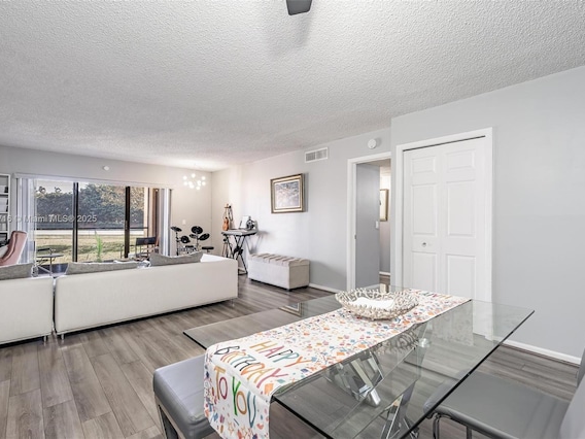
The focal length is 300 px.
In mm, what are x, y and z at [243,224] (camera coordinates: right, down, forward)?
(-1115, 105, 6790)

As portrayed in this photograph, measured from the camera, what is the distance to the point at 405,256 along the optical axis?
12.1ft

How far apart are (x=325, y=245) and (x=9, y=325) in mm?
3975

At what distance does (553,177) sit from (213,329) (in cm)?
308

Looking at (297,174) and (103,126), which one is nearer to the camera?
(103,126)

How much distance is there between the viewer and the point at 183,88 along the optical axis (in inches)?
115

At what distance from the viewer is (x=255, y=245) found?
6698 mm

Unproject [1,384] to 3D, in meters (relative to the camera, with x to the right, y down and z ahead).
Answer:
(-2.12, 1.20, 2.18)

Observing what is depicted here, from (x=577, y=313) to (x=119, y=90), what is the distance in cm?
468

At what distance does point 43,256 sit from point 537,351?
8.05 metres

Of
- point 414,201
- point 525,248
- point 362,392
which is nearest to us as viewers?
point 362,392

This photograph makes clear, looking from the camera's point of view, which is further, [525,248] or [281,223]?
[281,223]

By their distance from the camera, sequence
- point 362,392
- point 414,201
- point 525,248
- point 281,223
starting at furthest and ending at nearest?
point 281,223 > point 414,201 > point 525,248 > point 362,392

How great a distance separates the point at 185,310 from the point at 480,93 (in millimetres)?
4240

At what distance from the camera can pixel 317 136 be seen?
461cm

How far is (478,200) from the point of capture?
10.1 ft

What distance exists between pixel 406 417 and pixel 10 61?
141 inches

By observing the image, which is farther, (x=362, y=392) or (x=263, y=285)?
(x=263, y=285)

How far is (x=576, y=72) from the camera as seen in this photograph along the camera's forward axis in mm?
2498

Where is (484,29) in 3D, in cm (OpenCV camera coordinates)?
(130, -128, 199)

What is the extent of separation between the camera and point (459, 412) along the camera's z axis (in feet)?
3.80

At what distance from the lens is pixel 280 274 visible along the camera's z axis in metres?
5.12

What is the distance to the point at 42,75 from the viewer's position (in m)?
2.69
